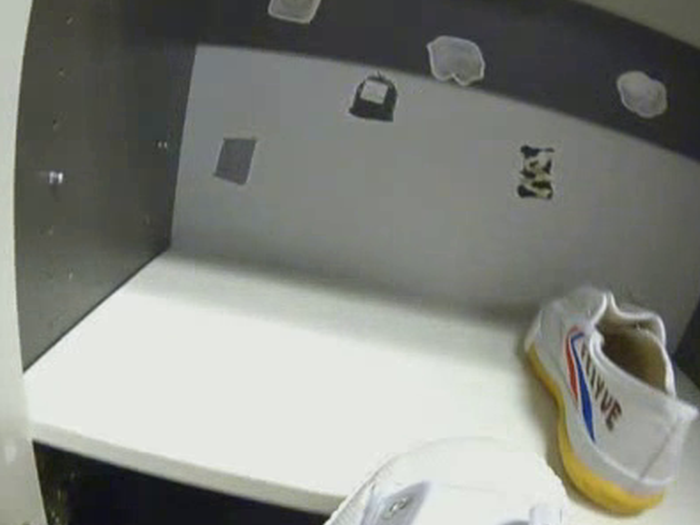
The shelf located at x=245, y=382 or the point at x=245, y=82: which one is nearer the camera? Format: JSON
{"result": "shelf located at x=245, y=382"}
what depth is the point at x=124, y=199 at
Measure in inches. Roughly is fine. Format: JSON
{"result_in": 14}
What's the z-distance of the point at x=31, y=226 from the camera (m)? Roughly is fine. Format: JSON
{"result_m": 0.25}
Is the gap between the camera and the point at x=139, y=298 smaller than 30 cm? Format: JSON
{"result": false}
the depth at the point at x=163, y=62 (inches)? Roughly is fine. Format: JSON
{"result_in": 14}
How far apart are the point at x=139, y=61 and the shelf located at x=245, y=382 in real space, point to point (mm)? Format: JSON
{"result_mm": 239}
